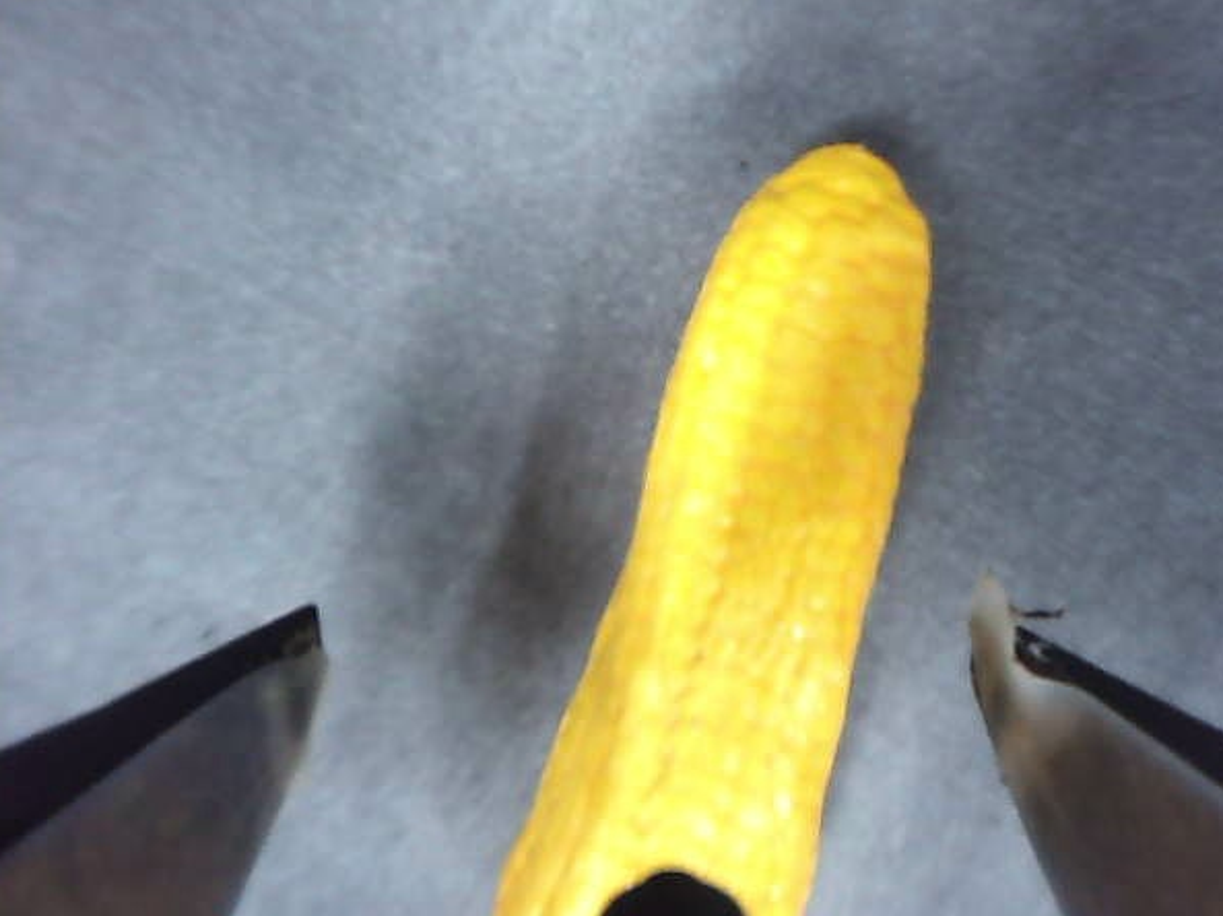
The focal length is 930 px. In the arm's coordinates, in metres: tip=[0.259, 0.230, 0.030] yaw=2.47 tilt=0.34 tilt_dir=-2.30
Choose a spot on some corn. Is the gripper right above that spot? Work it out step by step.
Corn: at (786, 475)
Where the gripper would land: (657, 632)
Error right in the image ≈ 0.016 m
Error up in the image ≈ 0.024 m
Image right, in the arm's axes = (cos(yaw), sin(yaw)) = (cos(2.47), sin(2.47)) = (-0.783, 0.622)
Image up, in the arm's axes = (-sin(yaw), cos(yaw)) = (-0.622, -0.783)
Move = error right * image right + error up * image up = 0.016 * (-0.783, 0.622) + 0.024 * (-0.622, -0.783) = (-0.027, -0.009) m
Goal = tip + move = (0.259, 0.230) + (-0.027, -0.009) = (0.232, 0.221) m
Length of the move = sqrt((-0.027)^2 + (-0.009)^2) = 0.028 m
Lined up (within 0.02 m)? 0.028 >= 0.02, so no
